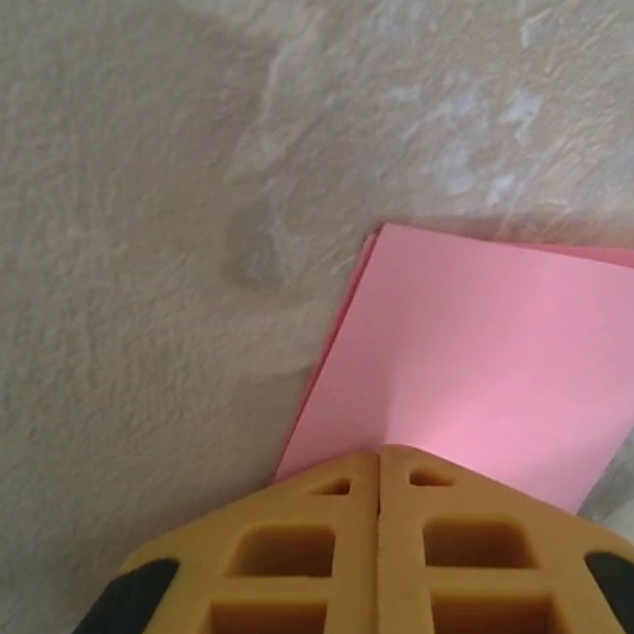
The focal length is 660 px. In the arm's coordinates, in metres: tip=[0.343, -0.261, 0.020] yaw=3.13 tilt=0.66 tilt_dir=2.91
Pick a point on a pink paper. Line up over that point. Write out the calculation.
Pink paper: pixel (505, 359)
Where the gripper would land: (365, 466)
Gap right in the picture ≈ 0.026 m
Gap up in the picture ≈ 0.008 m
Picture right, in the arm's axes = (cos(yaw), sin(yaw)) = (cos(3.13), sin(3.13)) = (-1.000, 0.012)
Picture up, in the arm's axes = (-sin(yaw), cos(yaw)) = (-0.012, -1.000)
Move = gap right · picture right + gap up · picture up = 0.026 · (-1.000, 0.012) + 0.008 · (-0.012, -1.000) = (-0.026, -0.008) m
Goal = tip + move = (0.343, -0.261) + (-0.026, -0.008) = (0.317, -0.269) m
Length of the move = √((-0.026)² + (-0.008)²) = 0.027 m
Already lined up (within 0.02 m)? 0.027 ≥ 0.02, so no
